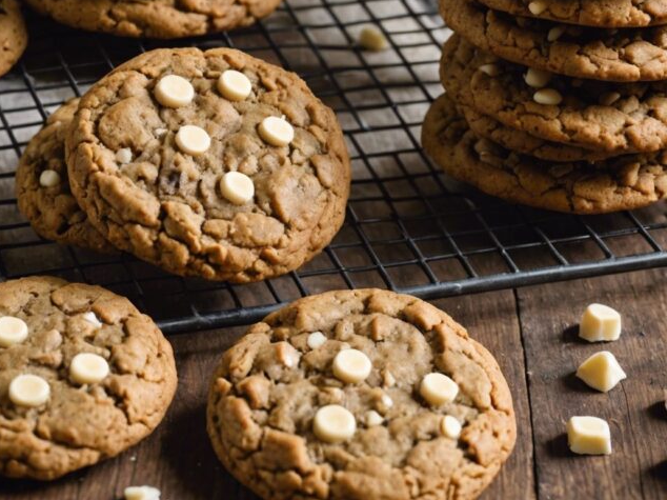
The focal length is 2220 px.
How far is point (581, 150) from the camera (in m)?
0.63
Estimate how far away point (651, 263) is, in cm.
62.4
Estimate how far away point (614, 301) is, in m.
0.63
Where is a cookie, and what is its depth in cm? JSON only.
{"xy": [362, 410], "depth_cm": 57.1}
